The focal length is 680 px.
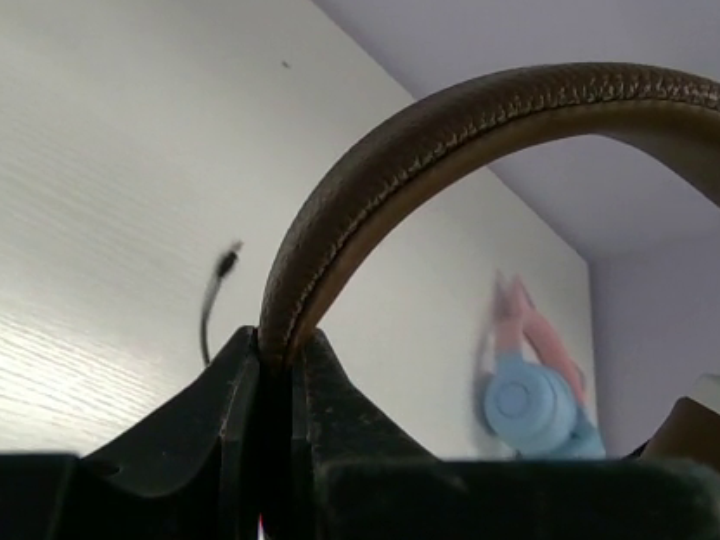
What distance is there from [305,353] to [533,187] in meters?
0.773

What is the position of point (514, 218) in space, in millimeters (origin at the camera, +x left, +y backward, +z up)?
(-186, -840, 62)

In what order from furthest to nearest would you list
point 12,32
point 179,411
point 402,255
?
point 402,255 → point 12,32 → point 179,411

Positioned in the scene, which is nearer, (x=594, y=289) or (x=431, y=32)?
(x=431, y=32)

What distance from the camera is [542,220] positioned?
2.968ft

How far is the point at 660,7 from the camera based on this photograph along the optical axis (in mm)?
603

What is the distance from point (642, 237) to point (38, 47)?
0.796 metres

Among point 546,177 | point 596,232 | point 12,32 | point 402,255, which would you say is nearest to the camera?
point 12,32

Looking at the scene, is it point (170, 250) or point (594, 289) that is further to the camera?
point (594, 289)

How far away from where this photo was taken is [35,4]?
1.265 feet

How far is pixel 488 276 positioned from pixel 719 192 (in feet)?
1.968

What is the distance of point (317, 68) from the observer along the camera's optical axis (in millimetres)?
594

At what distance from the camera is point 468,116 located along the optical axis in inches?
4.76

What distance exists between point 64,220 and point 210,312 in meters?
0.111

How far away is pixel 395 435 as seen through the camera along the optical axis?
3.44 inches

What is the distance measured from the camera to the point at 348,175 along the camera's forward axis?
122 mm

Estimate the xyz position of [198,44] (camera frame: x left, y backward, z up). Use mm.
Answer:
(119, -486, 165)

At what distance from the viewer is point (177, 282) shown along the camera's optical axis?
0.423 m

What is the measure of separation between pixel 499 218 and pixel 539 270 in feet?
0.327

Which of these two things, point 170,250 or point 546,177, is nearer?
point 170,250

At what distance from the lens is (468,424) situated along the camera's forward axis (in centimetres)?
65.2

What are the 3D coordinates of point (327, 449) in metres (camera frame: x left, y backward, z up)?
(0.004, -0.081, -0.021)

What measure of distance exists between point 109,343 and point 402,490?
373 mm
